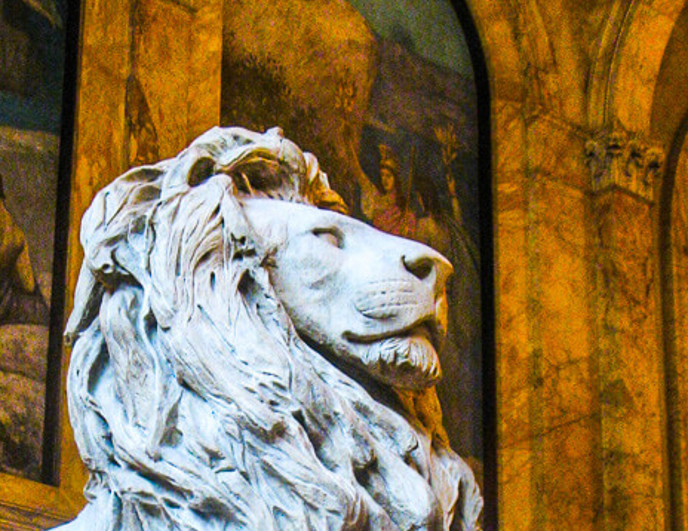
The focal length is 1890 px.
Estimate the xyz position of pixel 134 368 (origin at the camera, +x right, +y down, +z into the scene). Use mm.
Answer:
(-341, 168, 3063)

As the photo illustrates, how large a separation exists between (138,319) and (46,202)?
5650 mm

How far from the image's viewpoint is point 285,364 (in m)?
3.00

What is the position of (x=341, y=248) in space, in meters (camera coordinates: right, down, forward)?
(0.00, -0.03, 3.18)

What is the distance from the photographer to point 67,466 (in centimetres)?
809

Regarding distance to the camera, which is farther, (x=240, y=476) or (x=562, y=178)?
(x=562, y=178)

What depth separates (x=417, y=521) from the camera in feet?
9.67

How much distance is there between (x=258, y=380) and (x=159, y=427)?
175 millimetres

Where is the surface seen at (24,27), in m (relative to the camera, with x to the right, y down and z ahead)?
(-1.51, -1.13, 8.88)

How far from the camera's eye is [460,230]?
10890mm

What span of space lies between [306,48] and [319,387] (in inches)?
294

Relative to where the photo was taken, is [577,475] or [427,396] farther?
[577,475]

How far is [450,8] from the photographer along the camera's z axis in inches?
448

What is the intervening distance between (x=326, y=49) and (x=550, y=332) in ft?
6.69

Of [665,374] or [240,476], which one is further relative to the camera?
[665,374]

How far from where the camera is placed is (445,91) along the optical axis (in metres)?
11.2

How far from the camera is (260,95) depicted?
993 centimetres

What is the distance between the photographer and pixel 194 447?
2956mm

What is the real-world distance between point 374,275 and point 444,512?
40cm

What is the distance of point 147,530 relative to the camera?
296cm

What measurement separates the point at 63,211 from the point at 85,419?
5672mm
